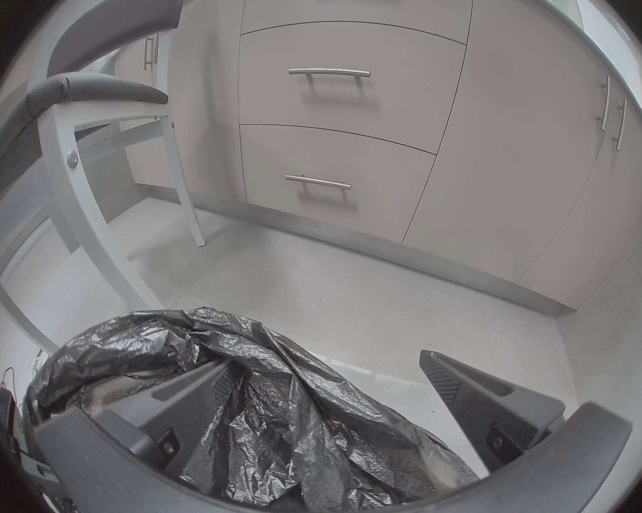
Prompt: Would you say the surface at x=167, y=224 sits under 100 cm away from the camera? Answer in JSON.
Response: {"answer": true}

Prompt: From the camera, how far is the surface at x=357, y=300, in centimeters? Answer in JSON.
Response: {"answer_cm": 44.3}

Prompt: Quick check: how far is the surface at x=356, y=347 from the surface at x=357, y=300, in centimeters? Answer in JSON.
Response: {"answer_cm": 12.1}

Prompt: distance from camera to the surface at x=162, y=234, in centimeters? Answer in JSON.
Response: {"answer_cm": 57.0}

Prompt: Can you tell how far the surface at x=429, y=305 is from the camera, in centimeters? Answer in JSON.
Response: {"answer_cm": 44.3}

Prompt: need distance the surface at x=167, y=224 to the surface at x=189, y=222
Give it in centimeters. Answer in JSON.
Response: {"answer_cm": 26.5}

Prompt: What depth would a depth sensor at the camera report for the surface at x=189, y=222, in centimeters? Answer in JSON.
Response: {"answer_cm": 47.9}

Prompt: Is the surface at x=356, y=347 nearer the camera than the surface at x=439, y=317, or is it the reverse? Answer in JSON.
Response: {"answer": "surface at x=356, y=347"}

